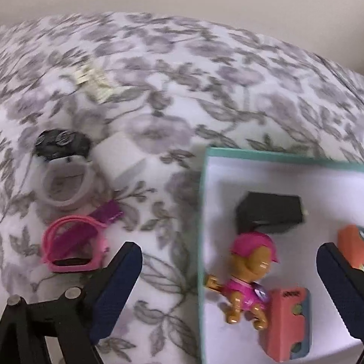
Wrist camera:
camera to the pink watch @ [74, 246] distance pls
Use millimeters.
195 mm.
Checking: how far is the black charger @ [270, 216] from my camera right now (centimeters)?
17.7 cm.
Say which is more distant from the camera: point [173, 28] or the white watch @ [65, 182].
Point [173, 28].
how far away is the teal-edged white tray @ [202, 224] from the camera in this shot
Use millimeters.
188 mm.
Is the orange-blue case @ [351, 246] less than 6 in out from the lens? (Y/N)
N.
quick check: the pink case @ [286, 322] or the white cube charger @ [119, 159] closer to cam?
The pink case.
